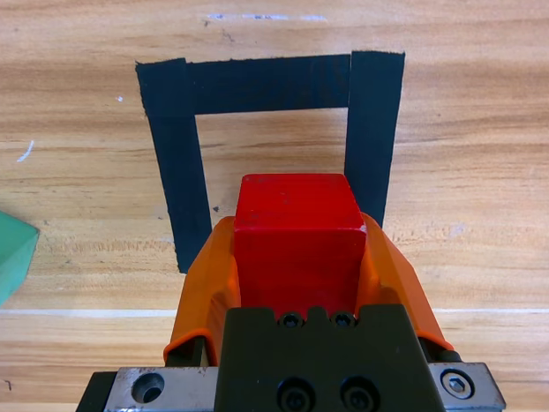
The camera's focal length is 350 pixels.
Check if the red cube at [297, 229] is closer to camera than the silver plate at [186, 390]. Answer yes or no.
no
does the spot at pixel [184, 195] exceed 10 centimeters in distance from the camera
Answer yes or no.
yes
nearer the camera? the spot at pixel [201, 212] or the spot at pixel [314, 114]
The spot at pixel [314, 114] sits closer.
What depth would a depth sensor at the camera report for the spot at pixel [285, 34]?
It's 12.7 centimeters away.
Say the depth of the spot at pixel [207, 209].
Its depth is about 16.4 centimeters.
What's the camera depth reading for the spot at pixel [540, 176]?
15.0 centimeters from the camera.
